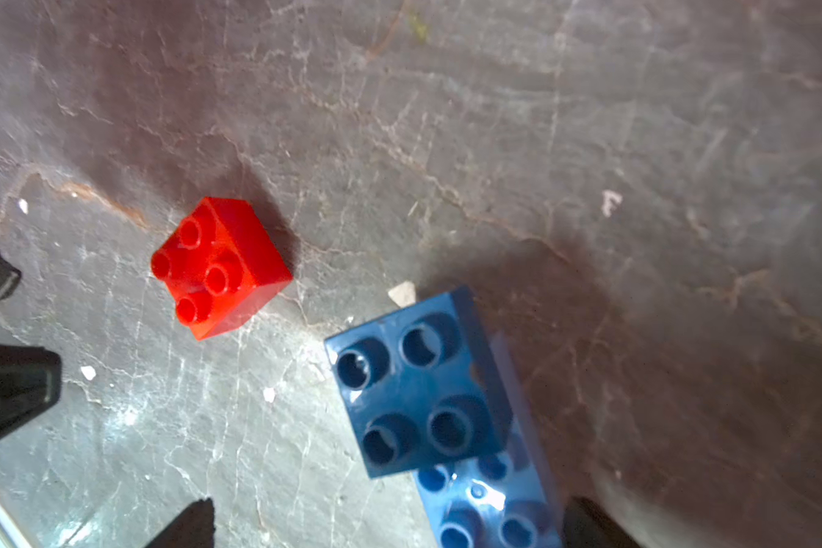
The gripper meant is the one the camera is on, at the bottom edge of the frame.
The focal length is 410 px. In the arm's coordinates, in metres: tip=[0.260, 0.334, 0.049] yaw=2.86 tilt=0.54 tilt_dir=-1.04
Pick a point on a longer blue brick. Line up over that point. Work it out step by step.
Longer blue brick: pixel (493, 508)
Going straight down, the gripper lands at: (432, 457)
Error right in the picture ≈ 0.022 m
Error up in the picture ≈ 0.002 m
Picture right, in the arm's axes = (cos(yaw), sin(yaw)) = (cos(2.86), sin(2.86)) = (-0.961, 0.278)
Picture up, in the arm's axes = (-sin(yaw), cos(yaw)) = (-0.278, -0.961)
Move = error right × picture right + error up × picture up = 0.022 × (-0.961, 0.278) + 0.002 × (-0.278, -0.961) = (-0.022, 0.004) m
Target = tip + move = (0.260, 0.334) + (-0.022, 0.004) = (0.238, 0.338) m
Distance to move = √((-0.022)² + 0.004²) = 0.022 m
Already lined up (within 0.02 m)? 0.022 ≥ 0.02, so no
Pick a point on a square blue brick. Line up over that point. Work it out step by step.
Square blue brick: pixel (412, 386)
Going straight down, the gripper lands at: (432, 457)
Error right in the picture ≈ 0.007 m, ignoring height (the point only appears left of the landing spot because of the viewpoint)
Error up in the picture ≈ 0.033 m
Picture right, in the arm's axes = (cos(yaw), sin(yaw)) = (cos(2.86), sin(2.86)) = (-0.961, 0.278)
Picture up, in the arm's axes = (-sin(yaw), cos(yaw)) = (-0.278, -0.961)
Move = error right × picture right + error up × picture up = 0.007 × (-0.961, 0.278) + 0.033 × (-0.278, -0.961) = (-0.016, -0.030) m
Target = tip + move = (0.260, 0.334) + (-0.016, -0.030) = (0.244, 0.304) m
Distance to move = √((-0.016)² + (-0.030)²) = 0.034 m
Already lined up (within 0.02 m)? 0.034 ≥ 0.02, so no
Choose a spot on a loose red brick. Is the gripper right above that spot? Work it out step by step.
Loose red brick: pixel (220, 267)
Going straight down, the gripper lands at: (432, 457)
Error right in the picture ≈ -0.058 m
Error up in the picture ≈ 0.054 m
Picture right, in the arm's axes = (cos(yaw), sin(yaw)) = (cos(2.86), sin(2.86)) = (-0.961, 0.278)
Picture up, in the arm's axes = (-sin(yaw), cos(yaw)) = (-0.278, -0.961)
Move = error right × picture right + error up × picture up = -0.058 × (-0.961, 0.278) + 0.054 × (-0.278, -0.961) = (0.041, -0.068) m
Target = tip + move = (0.260, 0.334) + (0.041, -0.068) = (0.301, 0.266) m
Distance to move = √(0.041² + (-0.068)²) = 0.079 m
Lined up (within 0.02 m)? 0.079 ≥ 0.02, so no
